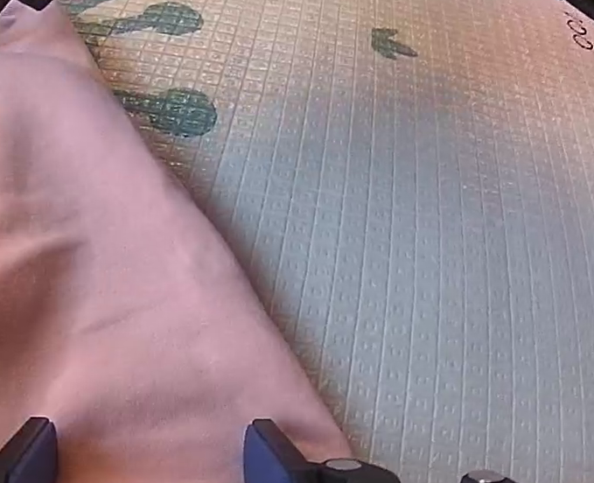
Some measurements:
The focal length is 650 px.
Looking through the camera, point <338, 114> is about 25.0 cm away.
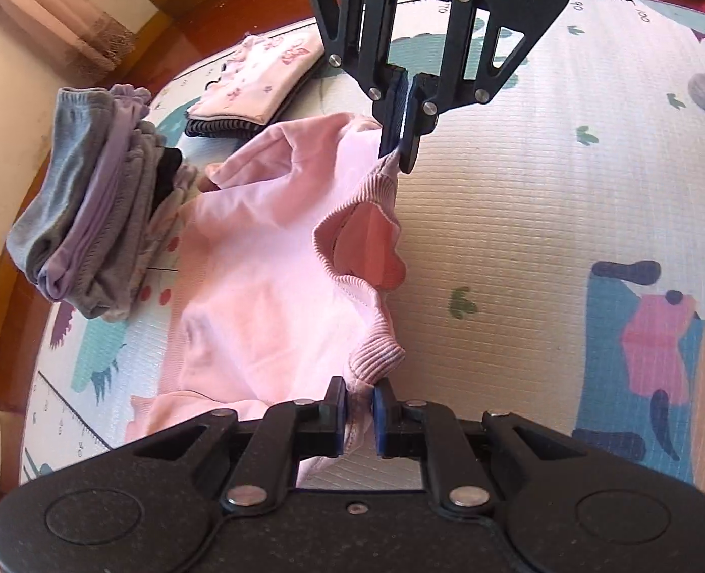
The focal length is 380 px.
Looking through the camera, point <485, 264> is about 26.5 cm away.
